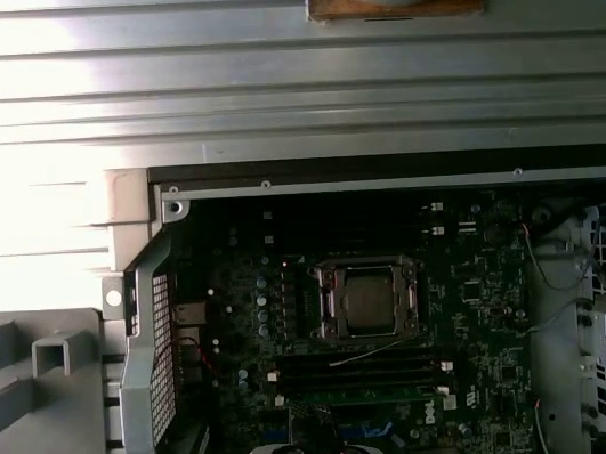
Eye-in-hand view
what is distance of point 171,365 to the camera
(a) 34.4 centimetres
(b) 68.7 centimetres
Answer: a
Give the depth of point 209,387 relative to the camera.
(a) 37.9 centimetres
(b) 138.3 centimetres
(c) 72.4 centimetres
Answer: a
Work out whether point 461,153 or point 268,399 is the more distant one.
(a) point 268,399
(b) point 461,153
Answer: a
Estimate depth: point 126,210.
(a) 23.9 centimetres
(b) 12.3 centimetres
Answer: a
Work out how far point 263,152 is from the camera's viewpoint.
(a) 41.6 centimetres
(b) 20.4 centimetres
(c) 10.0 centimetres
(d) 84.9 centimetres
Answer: a
